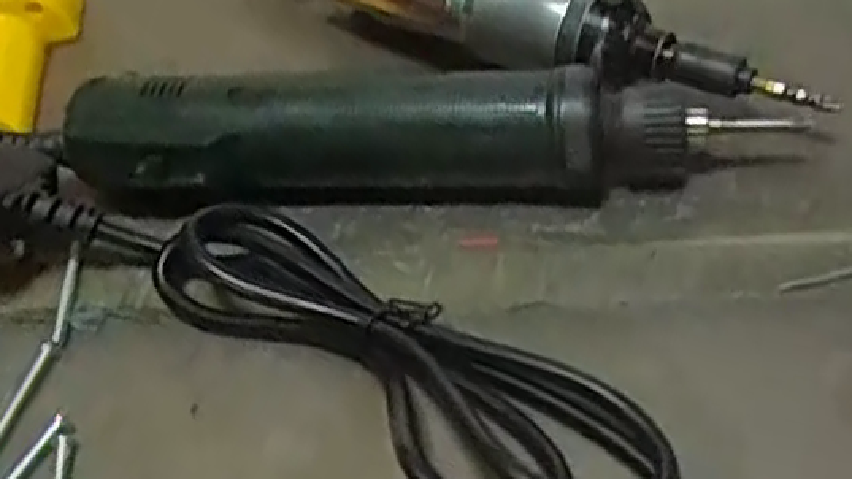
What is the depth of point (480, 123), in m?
0.341
